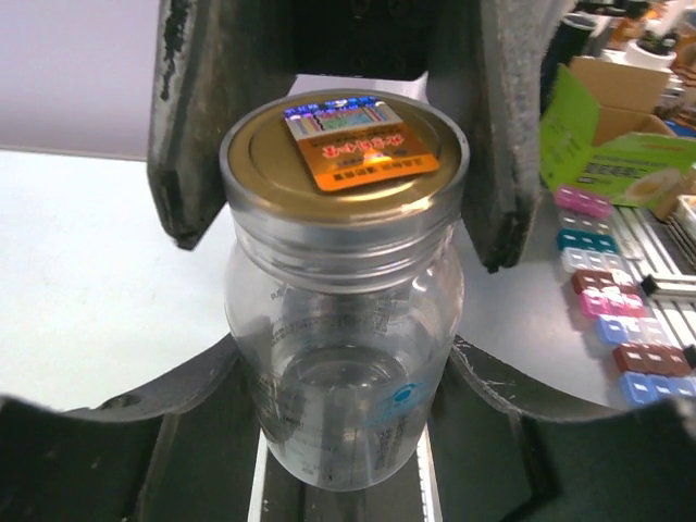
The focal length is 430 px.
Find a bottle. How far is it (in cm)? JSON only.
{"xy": [344, 285], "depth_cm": 7.2}
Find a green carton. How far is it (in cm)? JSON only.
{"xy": [605, 146], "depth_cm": 67.1}
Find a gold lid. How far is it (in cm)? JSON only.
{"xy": [266, 165], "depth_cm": 7.0}
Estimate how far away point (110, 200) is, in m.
0.65
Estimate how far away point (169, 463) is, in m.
0.07
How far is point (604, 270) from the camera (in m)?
0.65
